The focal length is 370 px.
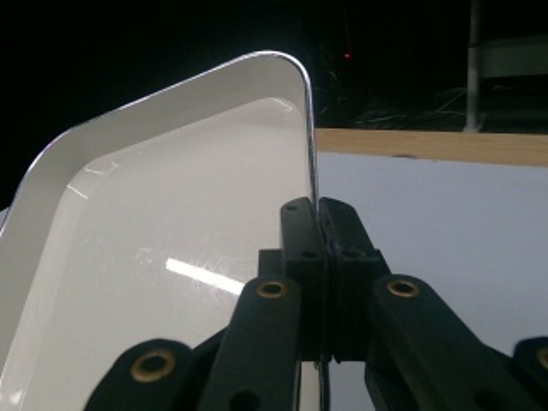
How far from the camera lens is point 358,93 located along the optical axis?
6.726ft

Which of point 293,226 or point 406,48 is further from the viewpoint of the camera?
point 406,48

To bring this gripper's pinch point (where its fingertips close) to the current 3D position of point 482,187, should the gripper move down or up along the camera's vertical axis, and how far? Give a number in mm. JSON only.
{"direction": "up", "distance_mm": 25}

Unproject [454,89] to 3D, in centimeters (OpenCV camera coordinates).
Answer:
(92.0, -58.8, 186.7)

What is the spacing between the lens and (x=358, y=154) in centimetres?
44.1

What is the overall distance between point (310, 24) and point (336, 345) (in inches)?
75.70

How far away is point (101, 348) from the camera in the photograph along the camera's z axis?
0.553 feet

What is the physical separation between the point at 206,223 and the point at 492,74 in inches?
66.60

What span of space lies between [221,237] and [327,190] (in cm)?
24.1

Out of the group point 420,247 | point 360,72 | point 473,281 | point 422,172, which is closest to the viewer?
point 473,281

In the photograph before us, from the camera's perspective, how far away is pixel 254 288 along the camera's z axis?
0.07 meters

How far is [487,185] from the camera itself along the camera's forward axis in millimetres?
338

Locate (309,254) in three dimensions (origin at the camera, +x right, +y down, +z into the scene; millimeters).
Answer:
(8, 11, 81)

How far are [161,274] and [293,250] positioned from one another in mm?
114

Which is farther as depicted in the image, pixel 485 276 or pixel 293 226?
pixel 485 276

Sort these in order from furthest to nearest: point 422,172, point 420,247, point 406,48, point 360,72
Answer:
point 360,72 > point 406,48 > point 422,172 > point 420,247

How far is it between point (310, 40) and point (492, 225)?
5.590 ft

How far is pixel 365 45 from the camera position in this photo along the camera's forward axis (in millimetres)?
1876

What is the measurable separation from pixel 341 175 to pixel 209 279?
0.909 feet

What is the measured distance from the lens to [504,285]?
0.821 ft

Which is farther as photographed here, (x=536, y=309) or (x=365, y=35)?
(x=365, y=35)

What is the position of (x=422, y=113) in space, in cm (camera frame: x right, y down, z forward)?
(75.1, -46.4, 186.6)

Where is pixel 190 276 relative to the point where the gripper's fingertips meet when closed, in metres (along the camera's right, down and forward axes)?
(-0.049, 0.024, 0.058)

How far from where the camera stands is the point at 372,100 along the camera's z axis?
205.8 cm

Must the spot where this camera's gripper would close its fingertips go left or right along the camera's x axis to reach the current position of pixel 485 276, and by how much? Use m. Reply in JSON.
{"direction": "right", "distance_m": 0.139}

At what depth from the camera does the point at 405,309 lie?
0.210 feet

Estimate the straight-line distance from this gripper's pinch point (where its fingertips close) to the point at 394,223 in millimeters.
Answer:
238
